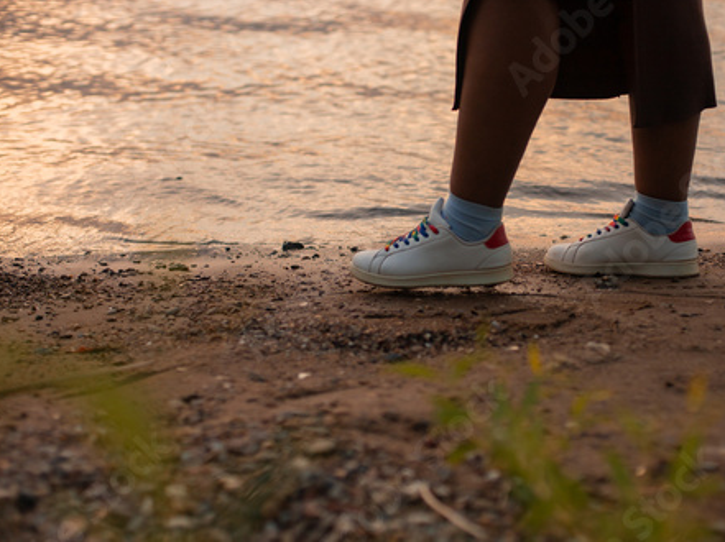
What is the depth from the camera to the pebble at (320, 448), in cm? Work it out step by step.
Edges: (304, 448), (336, 445)
True size across the view: about 4.5 cm
Size in the image = sqrt((336 - 304)^2 + (448 - 445)^2) = 32 px
Focal length: about 850 px
Depth = focal length * true size / size in the image = 850 * 4.5 / 32 = 119.5 cm
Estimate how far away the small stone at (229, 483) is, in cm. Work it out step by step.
Edges: (216, 476), (243, 482)
True size across the view: about 3.5 cm
Size in the image = sqrt((243 - 216)^2 + (482 - 476)^2) = 28 px
Depth = focal length * true size / size in the image = 850 * 3.5 / 28 = 106.2 cm
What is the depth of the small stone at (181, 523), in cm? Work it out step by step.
Edges: (164, 522), (194, 522)
True size across the view: about 3.6 cm
Size in the image = 194 - 164 = 30 px
Depth = focal length * true size / size in the image = 850 * 3.6 / 30 = 102.0 cm
